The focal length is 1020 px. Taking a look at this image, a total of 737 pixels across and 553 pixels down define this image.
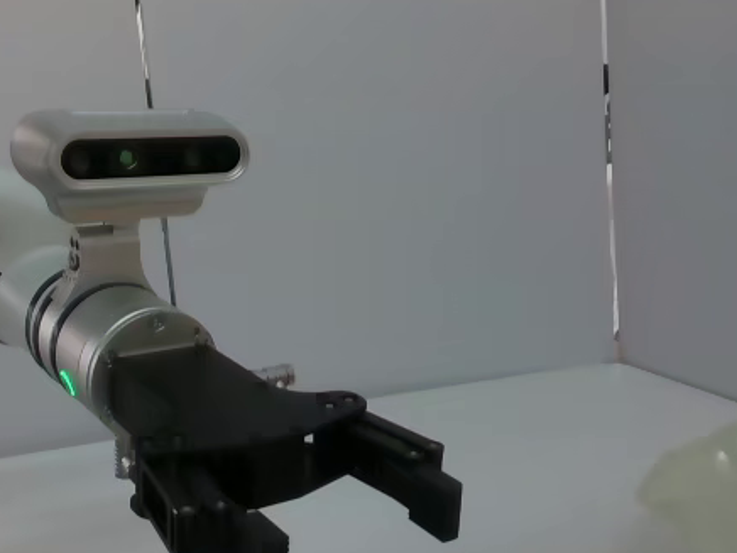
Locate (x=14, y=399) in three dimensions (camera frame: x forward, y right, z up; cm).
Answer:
(80.1, -28.1, -9.8)

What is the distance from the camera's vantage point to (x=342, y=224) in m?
0.867

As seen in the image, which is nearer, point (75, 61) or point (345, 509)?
point (345, 509)

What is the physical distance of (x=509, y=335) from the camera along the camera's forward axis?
927mm

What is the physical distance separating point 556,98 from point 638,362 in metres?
0.249

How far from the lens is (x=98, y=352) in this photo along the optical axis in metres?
0.353

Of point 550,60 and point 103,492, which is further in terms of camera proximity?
point 550,60

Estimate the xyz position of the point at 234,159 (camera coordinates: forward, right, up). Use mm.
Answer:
(341, -45, 39)

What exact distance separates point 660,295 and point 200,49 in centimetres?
43.9

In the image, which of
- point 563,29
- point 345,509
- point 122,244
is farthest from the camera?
point 563,29

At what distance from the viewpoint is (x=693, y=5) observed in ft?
2.632

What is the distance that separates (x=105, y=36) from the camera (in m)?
0.788

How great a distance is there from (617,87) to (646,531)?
18.28 inches

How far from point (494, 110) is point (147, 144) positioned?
23.39 inches

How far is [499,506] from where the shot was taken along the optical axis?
0.620 meters

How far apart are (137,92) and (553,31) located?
356 mm

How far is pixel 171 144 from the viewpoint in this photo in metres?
0.334

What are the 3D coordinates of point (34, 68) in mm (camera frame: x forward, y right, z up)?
(777, -255, 159)

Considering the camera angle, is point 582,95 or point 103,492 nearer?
point 103,492

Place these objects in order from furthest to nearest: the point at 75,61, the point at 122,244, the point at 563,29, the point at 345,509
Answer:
1. the point at 563,29
2. the point at 75,61
3. the point at 345,509
4. the point at 122,244

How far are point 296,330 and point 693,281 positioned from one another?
32.7cm

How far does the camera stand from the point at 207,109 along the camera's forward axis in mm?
820

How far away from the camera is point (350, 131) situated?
2.808ft
